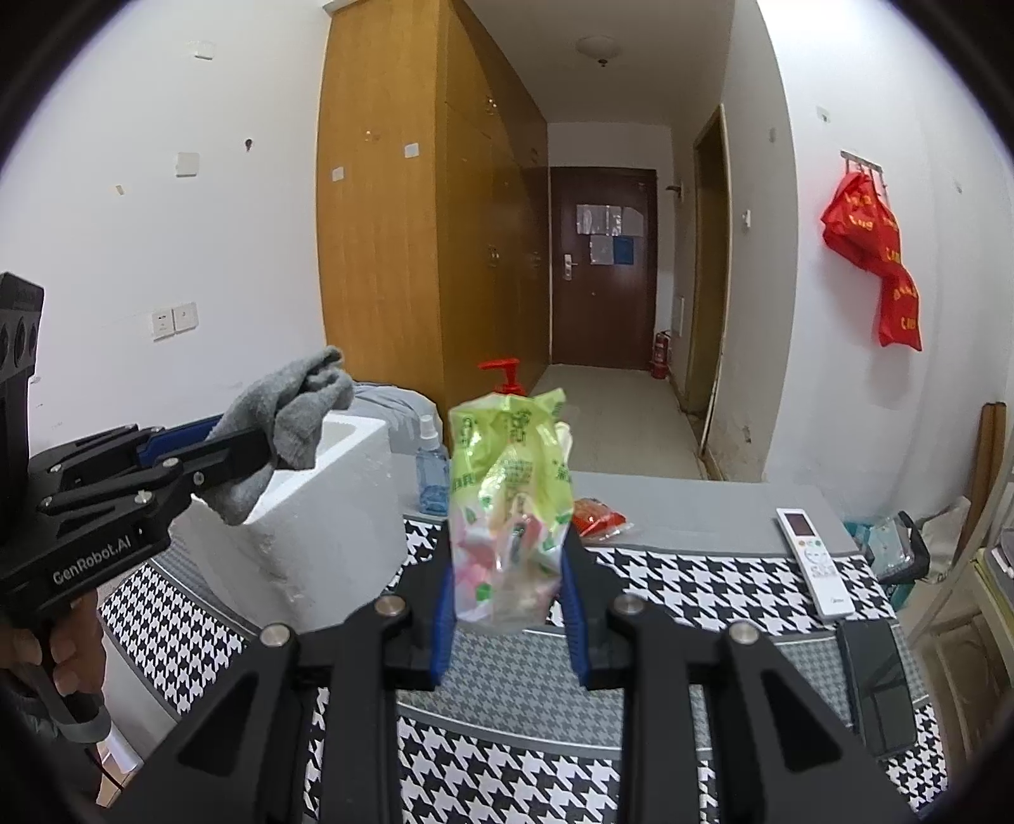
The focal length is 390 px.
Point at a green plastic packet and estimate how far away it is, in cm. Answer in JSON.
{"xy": [512, 496], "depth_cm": 10.5}
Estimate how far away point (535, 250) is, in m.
2.87
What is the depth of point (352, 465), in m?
0.30
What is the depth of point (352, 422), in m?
0.34
